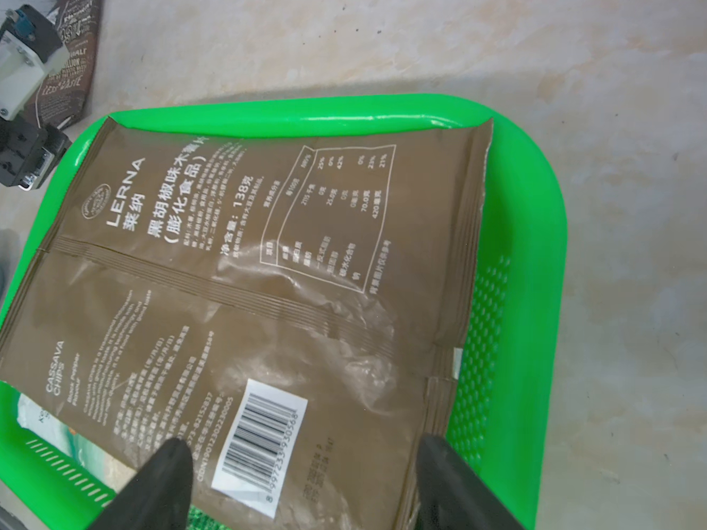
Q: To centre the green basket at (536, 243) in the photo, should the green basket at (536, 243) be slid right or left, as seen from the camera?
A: left
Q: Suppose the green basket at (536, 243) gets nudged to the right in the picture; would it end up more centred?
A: no
